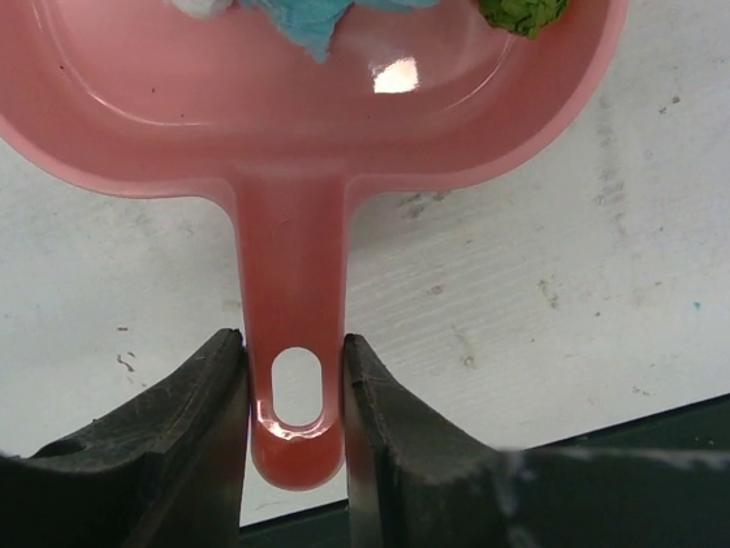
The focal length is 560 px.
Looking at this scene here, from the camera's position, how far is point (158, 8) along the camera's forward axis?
132 mm

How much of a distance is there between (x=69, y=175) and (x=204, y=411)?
0.066 meters

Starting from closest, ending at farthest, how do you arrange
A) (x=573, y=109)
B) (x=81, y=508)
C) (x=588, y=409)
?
1. (x=81, y=508)
2. (x=573, y=109)
3. (x=588, y=409)

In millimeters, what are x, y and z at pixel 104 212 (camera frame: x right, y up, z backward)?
(-79, 19, -164)

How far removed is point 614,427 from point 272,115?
18.9 centimetres

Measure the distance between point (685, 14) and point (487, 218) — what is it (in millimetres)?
71

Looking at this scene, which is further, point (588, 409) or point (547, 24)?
point (588, 409)

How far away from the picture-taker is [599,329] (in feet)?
0.684

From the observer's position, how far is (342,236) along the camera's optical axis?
0.432 ft

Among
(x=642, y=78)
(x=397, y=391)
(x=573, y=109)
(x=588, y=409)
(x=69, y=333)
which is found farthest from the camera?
(x=588, y=409)

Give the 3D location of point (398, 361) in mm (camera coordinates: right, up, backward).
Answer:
(12, -32, -208)

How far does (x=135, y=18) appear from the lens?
0.132m

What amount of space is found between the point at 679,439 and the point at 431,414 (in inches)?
7.94

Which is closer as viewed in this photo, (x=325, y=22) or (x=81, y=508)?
(x=81, y=508)

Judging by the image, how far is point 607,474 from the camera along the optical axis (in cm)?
3.3

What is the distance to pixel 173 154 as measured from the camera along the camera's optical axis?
0.134 meters

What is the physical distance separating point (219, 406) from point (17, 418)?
162 millimetres

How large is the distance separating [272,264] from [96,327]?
9.4 centimetres

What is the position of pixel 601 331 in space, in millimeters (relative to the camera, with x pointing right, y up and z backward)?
(84, -21, -209)

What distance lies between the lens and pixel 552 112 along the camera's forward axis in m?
0.127

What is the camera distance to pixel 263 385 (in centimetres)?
13.7

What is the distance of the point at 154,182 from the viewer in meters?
0.121

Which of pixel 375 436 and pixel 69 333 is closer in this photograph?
pixel 375 436
